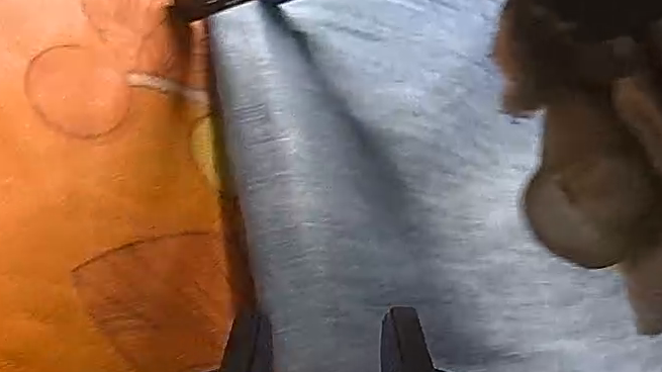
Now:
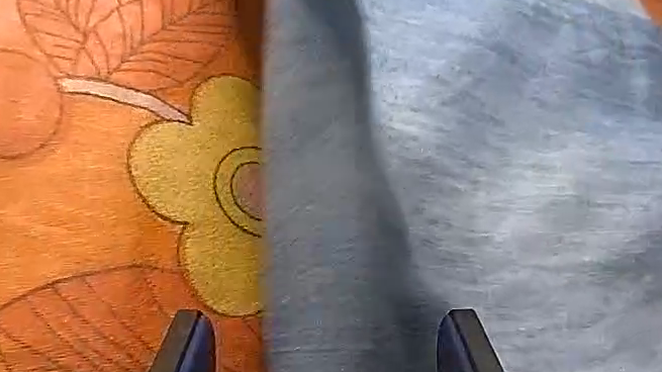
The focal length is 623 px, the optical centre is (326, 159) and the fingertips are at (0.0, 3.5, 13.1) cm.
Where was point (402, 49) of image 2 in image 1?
[406, 62]
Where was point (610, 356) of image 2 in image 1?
[589, 331]
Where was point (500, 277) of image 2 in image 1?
[491, 258]
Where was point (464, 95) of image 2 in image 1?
[459, 103]
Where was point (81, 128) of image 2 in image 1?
[147, 116]
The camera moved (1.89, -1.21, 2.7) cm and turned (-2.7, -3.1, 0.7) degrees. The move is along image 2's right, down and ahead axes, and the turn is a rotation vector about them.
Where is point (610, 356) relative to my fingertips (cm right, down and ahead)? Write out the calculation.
In image 1: (589, 331)
Lens distortion: noticeable, but triangulation still works here
Without the rotation = (589, 331) rotated by (2.7, 3.1, -0.7) degrees = (628, 300)
Parallax in y = 300 - 356 = -56 px
Pixels from centre = 300 - 159 = 141 px
Depth = (focal length * move down - pixels from centre * move ahead) / parallax = (623 * (-1.21) - 141 * 2.7) / (-56) = (-753.83 - 380.7) / (-56) = -1134.53 / (-56) = 20.3 cm
Right of the camera: about 10.4 cm
Down from the camera: about 7.2 cm
From the fingertips = (right, down, depth) - fingertips = (10.4, 7.2, 20.3) - (0.0, 3.5, 13.1) = (10.4, 3.7, 7.2) cm
Between the fingers? no
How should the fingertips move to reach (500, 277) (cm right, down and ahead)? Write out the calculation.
In image 1: (491, 258)
Lens distortion: small
Without the rotation = (491, 258) rotated by (2.7, 3.1, -0.7) degrees = (528, 227)
Parallax in y = 227 - 277 = -50 px
Pixels from centre = 227 - 159 = 68 px
Depth = (focal length * move down - pixels from centre * move ahead) / parallax = (623 * (-1.21) - 68 * 2.7) / (-50) = (-753.83 - 183.6) / (-50) = -937.43 / (-50) = 18.7 cm
Right of the camera: about 5.5 cm
Down from the camera: about 3.7 cm
From the fingertips = (right, down, depth) - fingertips = (5.5, 3.7, 18.7) - (0.0, 3.5, 13.1) = (5.5, 0.2, 5.6) cm
Between the fingers? no
